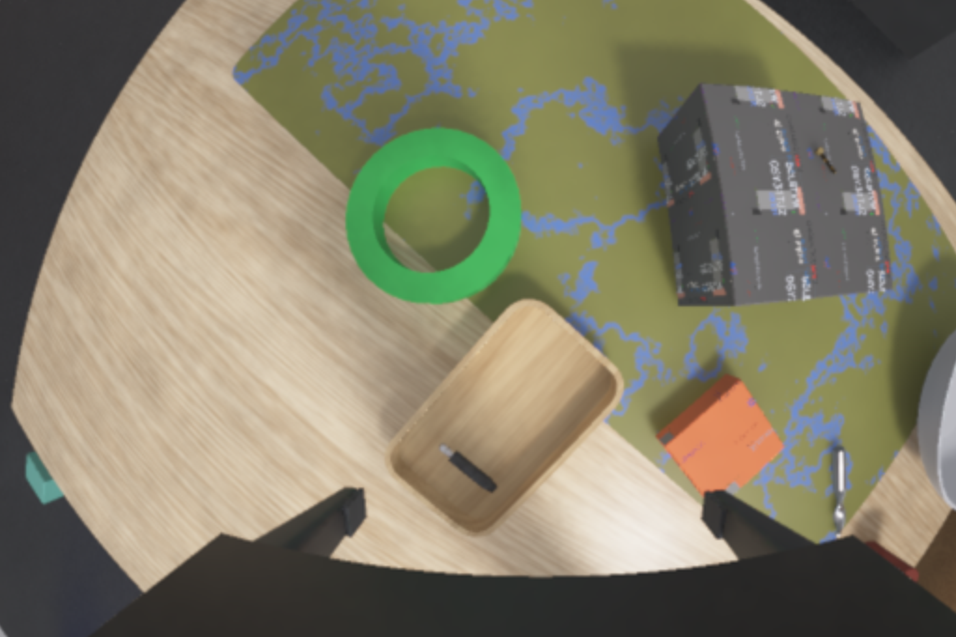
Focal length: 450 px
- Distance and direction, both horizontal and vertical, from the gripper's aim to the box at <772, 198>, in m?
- 0.127 m right / 0.114 m up
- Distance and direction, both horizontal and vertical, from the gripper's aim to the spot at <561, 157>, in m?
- 0.020 m right / 0.157 m up
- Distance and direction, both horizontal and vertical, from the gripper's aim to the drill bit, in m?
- 0.256 m right / 0.092 m down
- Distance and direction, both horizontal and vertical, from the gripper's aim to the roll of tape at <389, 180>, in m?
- 0.093 m left / 0.138 m up
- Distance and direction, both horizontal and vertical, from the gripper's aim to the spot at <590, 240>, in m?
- 0.040 m right / 0.100 m up
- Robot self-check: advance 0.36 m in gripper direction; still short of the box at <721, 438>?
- No
